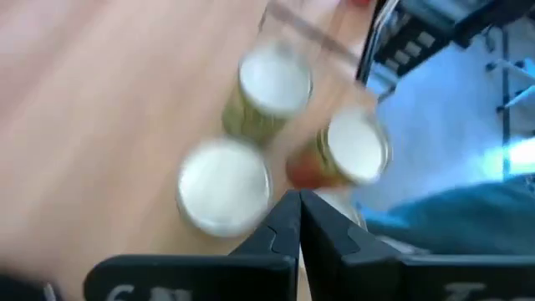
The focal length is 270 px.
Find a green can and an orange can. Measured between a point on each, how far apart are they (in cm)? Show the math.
Green can: pixel (272, 91), depth ≈ 23.1 cm
Orange can: pixel (344, 157), depth ≈ 23.1 cm
Difference across the image ≈ 8.4 cm
Depth difference = 23.1 - 23.1 = 0.0 cm
Distance = √(difference across the image² + depth difference²) = √(8.4² + 0.0²) = 8.4 cm
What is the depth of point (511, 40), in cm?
228.9
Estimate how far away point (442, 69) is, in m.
1.969
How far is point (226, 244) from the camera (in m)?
0.415
